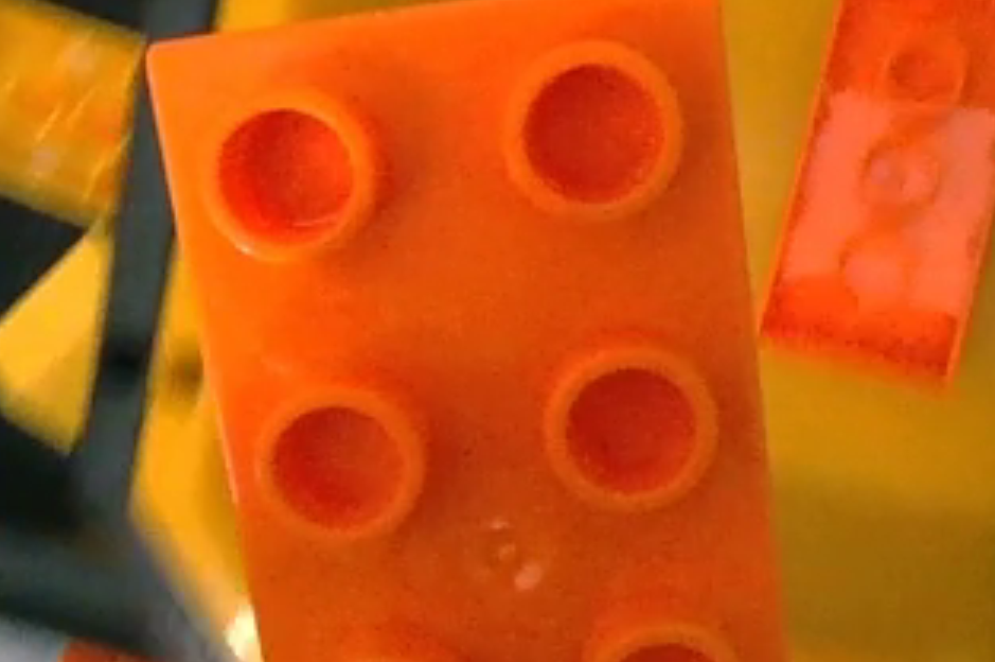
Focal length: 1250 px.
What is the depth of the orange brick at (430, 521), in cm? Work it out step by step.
Actual size ≈ 3.0 cm
Opposite edges: (246, 545), (767, 480)
Apparent size = √((767 - 246)² + (545 - 480)²) = 525 px
Depth = focal length · actual size / apparent size = 1250 · 3.0 / 525 = 7.1 cm
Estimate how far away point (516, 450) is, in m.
0.070
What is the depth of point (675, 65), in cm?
6.8
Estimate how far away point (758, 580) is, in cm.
7.1
